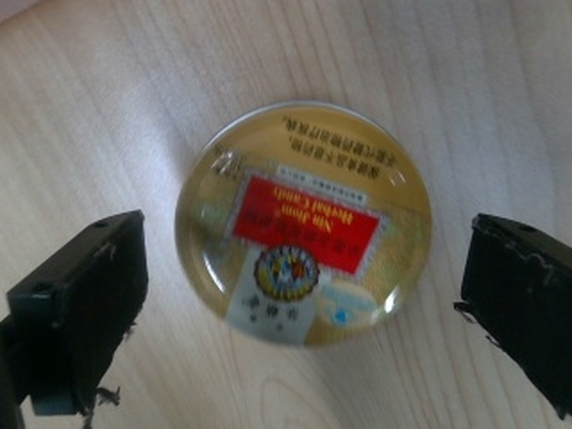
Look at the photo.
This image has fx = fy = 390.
Find which of the point at (25, 29) and the point at (13, 324) lies farther from the camera.
Answer:
the point at (25, 29)
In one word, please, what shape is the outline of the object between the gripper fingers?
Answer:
Round
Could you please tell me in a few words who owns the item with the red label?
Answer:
Sorry, the photo can't show that.
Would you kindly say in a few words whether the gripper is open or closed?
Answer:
The gripper is open.
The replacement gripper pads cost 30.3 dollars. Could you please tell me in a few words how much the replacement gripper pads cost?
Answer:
30.3 dollars
Estimate depth: the round gold tin seen at (302, 220). Use inches.
Answer:
4.8 inches
